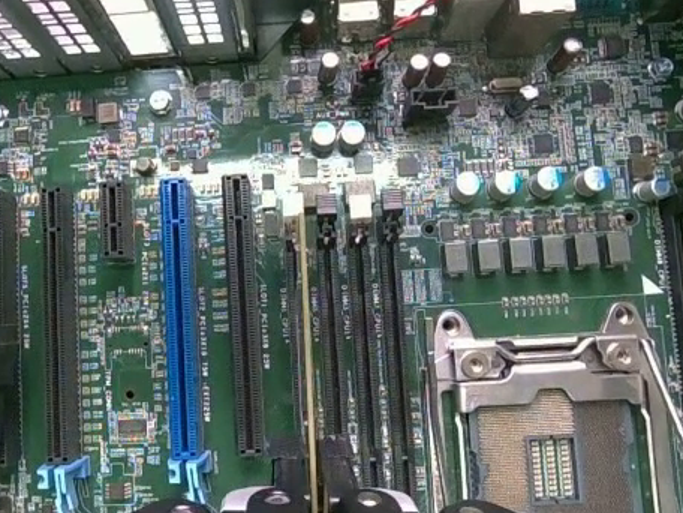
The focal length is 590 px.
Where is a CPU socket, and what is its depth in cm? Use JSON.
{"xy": [551, 462], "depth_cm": 18.7}
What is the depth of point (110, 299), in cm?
20.0
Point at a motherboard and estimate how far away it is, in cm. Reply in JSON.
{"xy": [140, 147], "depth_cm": 20.5}
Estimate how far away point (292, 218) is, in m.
0.182
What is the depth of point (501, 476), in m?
0.187
